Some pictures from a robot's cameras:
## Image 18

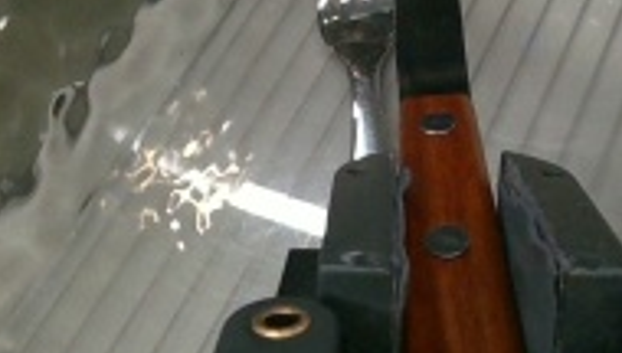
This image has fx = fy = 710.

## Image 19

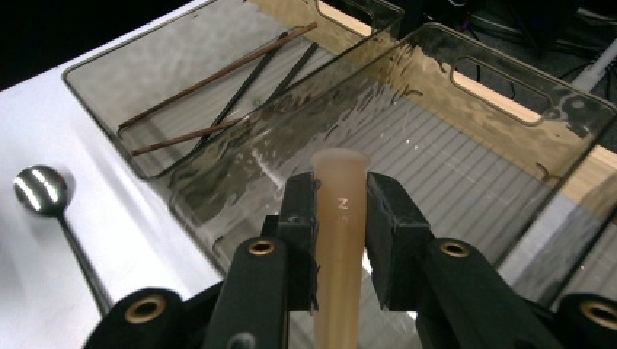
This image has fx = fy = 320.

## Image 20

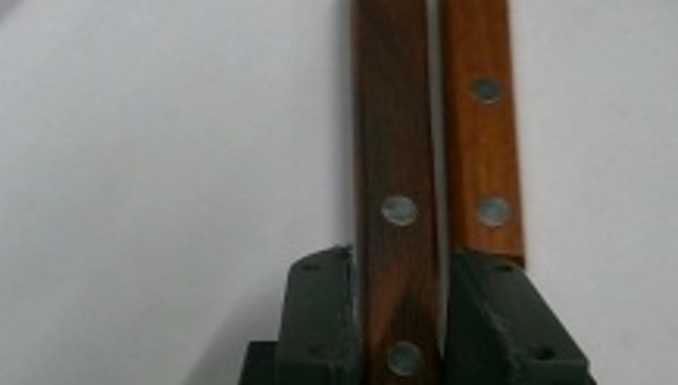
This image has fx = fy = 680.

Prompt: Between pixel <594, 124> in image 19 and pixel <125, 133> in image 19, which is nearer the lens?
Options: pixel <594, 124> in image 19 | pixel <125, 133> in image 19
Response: pixel <594, 124> in image 19

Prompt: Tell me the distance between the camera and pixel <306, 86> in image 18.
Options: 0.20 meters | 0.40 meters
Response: 0.20 meters

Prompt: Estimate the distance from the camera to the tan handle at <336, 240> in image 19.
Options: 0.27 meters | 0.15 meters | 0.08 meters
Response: 0.08 meters

